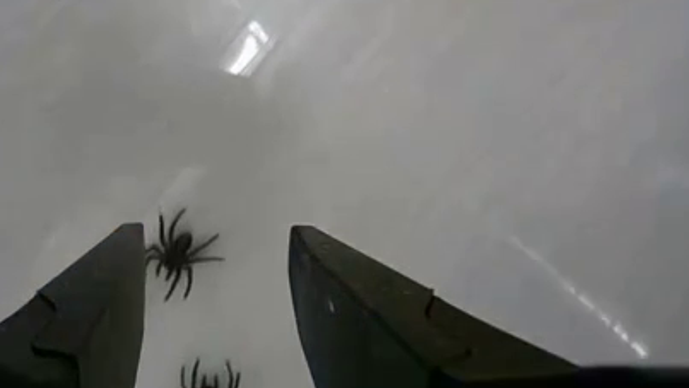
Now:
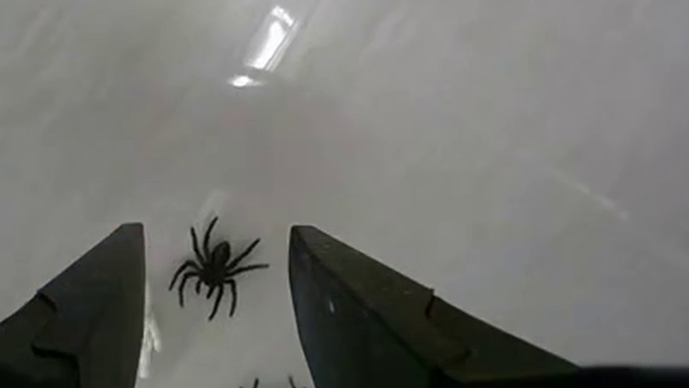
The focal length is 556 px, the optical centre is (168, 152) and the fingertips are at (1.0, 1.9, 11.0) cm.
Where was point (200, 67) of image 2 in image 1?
[183, 66]
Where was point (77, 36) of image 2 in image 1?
[76, 26]
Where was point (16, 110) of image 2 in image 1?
[11, 87]
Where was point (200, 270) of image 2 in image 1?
[162, 254]
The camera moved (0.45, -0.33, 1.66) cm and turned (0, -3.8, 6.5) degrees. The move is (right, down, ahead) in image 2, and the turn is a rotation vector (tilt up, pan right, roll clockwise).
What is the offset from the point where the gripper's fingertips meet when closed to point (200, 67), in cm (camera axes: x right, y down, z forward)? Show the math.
Same point in image 1: (183, 66)
Lens distortion: small
Corrected for the turn = (183, 66) rotated by (0, 3.8, -6.5) degrees = (210, 62)
Shift in x = 210 − 200 = 10 px
Pixels from centre = 210 − 168 = 42 px
Depth = (focal length × move right − pixels from centre × move ahead) ÷ shift = (556 × 0.45 − 42 × 1.66) ÷ 10 = (250.2 − 69.72) ÷ 10 = 180.48 ÷ 10 = 18.0 cm
Right of the camera = (x − centre x) × depth ÷ focal length = (200 − 168) × 18.0 ÷ 556 = 1.0 cm
Down from the camera = (y − centre y) × depth ÷ focal length = (67 − 152) × 18.0 ÷ 556 = -2.8 cm
From the fingertips = (right, down, depth) − fingertips = (1.0, -2.8, 18.0) − (1.0, 1.9, 11.0) = (0.0, -4.7, 7.0) cm
Between the fingers? no
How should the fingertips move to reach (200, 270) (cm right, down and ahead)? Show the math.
Same point in image 1: (162, 254)
Lens distortion: small
Corrected for the turn = (162, 254) rotated by (0, 3.8, -6.5) degrees = (210, 252)
Shift in y = 252 − 270 = -18 px
Pixels from centre = 252 − 152 = 100 px
Depth = (focal length × move down − pixels from centre × move ahead) ÷ shift = (556 × (-0.33) − 100 × 1.66) ÷ (-18) = (-183.48 − 166) ÷ (-18) = -349.48 ÷ (-18) = 19.4 cm
Right of the camera = (x − centre x) × depth ÷ focal length = (200 − 168) × 19.4 ÷ 556 = 1.1 cm
Down from the camera = (y − centre y) × depth ÷ focal length = (270 − 152) × 19.4 ÷ 556 = 4.1 cm
From the fingertips = (right, down, depth) − fingertips = (1.1, 4.1, 19.4) − (1.0, 1.9, 11.0) = (0.1, 2.2, 8.4) cm
Between the fingers? no
